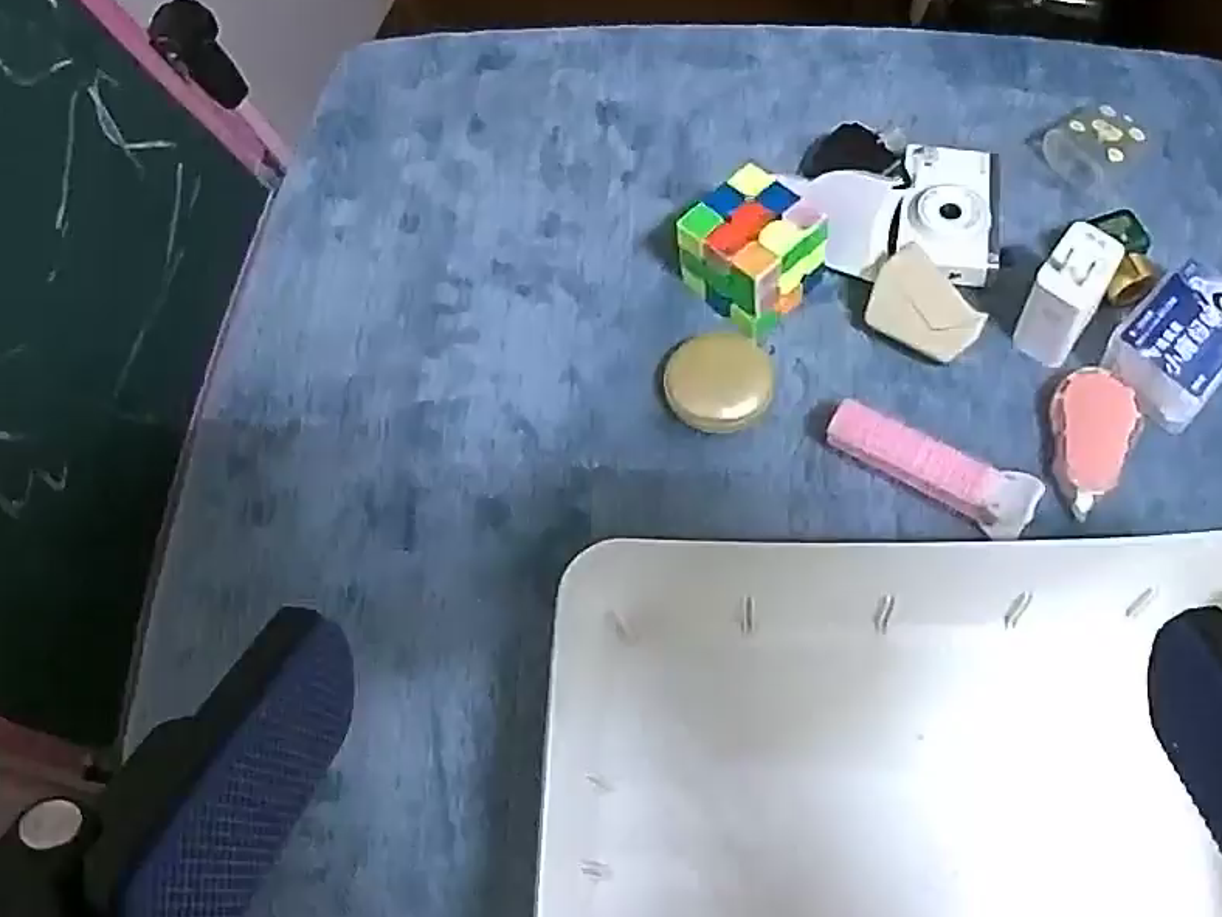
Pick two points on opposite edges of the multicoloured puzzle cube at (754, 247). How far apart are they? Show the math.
Physical size ~ 6.8 cm
Endpoints: (700, 199), (803, 292)
Size in the image = sqrt((803 - 700)**2 + (292 - 199)**2) = 139 px
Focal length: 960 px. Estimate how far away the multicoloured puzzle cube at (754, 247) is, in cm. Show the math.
Depth = focal length * physical size / size in the image = 960 * 6.8 / 139 = 47.0 cm
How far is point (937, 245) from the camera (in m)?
0.49
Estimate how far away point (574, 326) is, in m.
0.48
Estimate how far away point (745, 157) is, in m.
0.55
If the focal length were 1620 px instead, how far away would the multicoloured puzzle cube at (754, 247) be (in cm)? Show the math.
Depth = focal length * physical size / size in the image = 1620 * 6.8 / 139 = 79.3 cm
